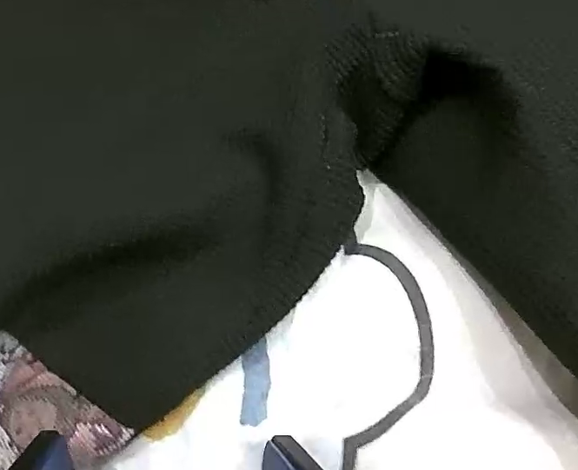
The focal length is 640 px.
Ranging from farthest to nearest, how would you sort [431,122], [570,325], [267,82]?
[267,82], [431,122], [570,325]

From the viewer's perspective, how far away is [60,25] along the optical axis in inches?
10.05

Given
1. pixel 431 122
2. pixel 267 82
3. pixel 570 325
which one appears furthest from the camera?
pixel 267 82

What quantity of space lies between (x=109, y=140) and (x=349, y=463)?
0.136m

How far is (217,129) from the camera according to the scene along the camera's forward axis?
0.208 m

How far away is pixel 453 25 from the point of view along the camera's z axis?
0.628ft

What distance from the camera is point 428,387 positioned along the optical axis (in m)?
0.157

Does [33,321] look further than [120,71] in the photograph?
No

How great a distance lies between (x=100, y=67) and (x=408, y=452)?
0.583 feet

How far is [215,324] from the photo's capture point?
0.180 metres

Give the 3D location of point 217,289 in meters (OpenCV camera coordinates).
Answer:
(-0.020, 0.016, 0.185)

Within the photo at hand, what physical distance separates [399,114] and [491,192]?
0.036 metres

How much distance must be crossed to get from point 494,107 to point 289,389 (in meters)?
0.093

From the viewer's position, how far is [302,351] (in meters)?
0.171

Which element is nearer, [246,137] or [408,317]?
[408,317]

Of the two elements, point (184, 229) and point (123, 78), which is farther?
point (123, 78)

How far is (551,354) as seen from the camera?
153mm

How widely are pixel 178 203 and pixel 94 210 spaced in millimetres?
29

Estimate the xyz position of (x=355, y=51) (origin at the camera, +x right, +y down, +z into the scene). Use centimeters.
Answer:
(2.1, -5.5, 18.9)

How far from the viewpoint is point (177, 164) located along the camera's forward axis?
20.7 cm

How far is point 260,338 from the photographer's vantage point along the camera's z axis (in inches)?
6.85

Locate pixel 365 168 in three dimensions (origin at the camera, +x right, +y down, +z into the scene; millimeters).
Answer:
(23, -19, 190)

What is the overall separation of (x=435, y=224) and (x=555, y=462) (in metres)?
0.071
